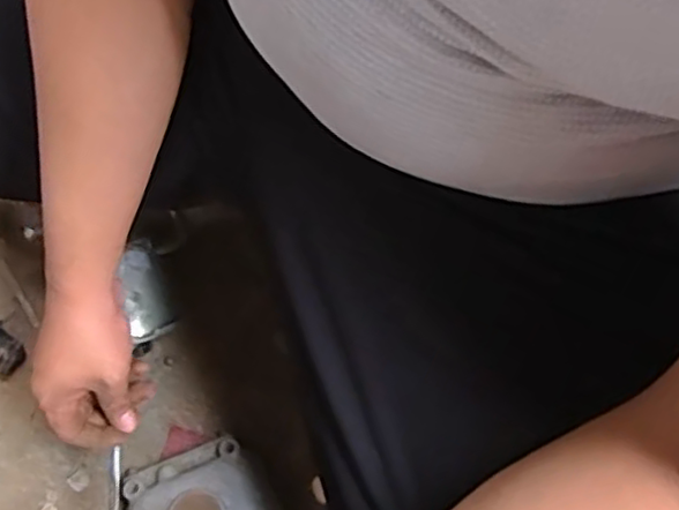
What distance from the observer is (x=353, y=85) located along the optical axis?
347 millimetres

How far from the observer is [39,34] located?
454mm

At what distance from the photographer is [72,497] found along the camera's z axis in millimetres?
661

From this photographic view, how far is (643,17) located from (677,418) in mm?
173

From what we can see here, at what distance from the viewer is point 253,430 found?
686 millimetres

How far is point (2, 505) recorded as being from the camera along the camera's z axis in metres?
0.652

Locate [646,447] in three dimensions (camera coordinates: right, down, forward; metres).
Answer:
(0.131, 0.084, 0.337)

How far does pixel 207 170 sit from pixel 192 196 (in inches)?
1.41

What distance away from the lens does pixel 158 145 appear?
50.7 cm

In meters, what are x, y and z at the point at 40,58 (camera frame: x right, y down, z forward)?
(-0.192, -0.126, 0.460)

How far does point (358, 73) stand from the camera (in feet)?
1.120

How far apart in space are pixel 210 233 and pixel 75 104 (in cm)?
31.8

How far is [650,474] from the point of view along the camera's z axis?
0.329 meters

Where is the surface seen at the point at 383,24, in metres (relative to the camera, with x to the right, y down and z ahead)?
(0.017, -0.098, 0.323)

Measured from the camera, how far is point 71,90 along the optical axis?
18.20 inches
